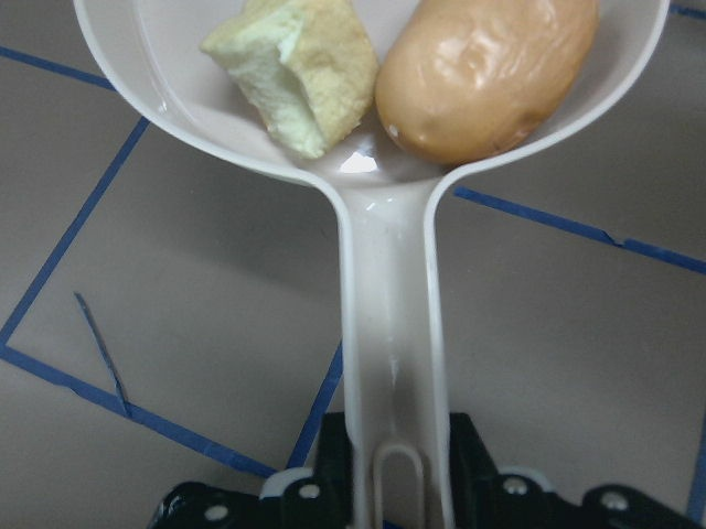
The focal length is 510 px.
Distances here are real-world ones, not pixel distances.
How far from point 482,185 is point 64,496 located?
36.3 centimetres

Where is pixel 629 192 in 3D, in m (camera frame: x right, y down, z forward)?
(0.208, -0.057, 0.389)

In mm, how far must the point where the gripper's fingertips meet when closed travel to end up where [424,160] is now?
109

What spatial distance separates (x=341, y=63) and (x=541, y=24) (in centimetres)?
7.5

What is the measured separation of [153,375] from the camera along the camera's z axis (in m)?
0.356

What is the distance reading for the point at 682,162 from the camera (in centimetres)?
39.7

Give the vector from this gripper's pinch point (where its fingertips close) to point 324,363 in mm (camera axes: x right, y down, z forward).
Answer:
(-34, 9, 192)

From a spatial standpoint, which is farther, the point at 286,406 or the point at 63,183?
the point at 63,183

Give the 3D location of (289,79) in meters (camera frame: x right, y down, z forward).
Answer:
(-0.025, -0.070, 0.192)

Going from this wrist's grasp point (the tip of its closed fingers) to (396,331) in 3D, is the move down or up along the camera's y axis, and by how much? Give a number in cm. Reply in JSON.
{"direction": "up", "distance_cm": 3.8}

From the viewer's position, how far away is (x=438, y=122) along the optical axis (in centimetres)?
18.6

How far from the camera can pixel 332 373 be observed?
0.349 metres

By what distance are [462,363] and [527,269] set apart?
8.5cm

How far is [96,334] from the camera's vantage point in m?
0.370

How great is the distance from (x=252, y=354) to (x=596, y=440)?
0.232 meters

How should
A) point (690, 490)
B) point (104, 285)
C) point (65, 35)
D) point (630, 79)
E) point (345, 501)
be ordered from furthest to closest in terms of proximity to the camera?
point (65, 35) > point (104, 285) > point (690, 490) > point (630, 79) > point (345, 501)

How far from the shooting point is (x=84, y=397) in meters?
0.353

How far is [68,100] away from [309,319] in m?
0.304

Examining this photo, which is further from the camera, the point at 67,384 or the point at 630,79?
the point at 67,384

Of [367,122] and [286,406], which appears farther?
[286,406]

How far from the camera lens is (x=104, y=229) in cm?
40.3

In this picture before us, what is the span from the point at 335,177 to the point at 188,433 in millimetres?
223

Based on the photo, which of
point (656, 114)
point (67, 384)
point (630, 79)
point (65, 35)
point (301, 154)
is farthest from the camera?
point (65, 35)

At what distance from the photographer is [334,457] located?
0.430 ft

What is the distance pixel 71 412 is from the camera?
34.9 cm

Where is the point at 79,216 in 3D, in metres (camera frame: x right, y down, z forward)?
(-0.221, -0.040, 0.410)

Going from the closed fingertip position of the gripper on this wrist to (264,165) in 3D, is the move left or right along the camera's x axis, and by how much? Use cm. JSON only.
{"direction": "left", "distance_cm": 4.2}
